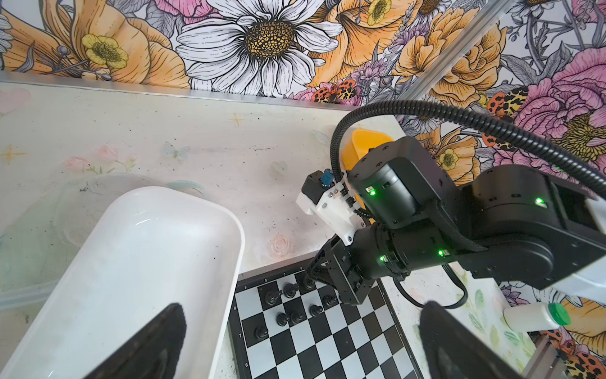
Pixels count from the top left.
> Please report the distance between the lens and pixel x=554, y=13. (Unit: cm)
55.4 cm.
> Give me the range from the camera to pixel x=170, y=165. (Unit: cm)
It's 41.0 cm away.
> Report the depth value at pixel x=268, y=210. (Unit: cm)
45.0 cm from the camera.
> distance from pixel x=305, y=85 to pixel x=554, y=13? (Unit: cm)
Roughly 60.7 cm in a straight line.
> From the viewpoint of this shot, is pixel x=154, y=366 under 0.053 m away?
no
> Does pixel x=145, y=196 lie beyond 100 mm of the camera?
yes
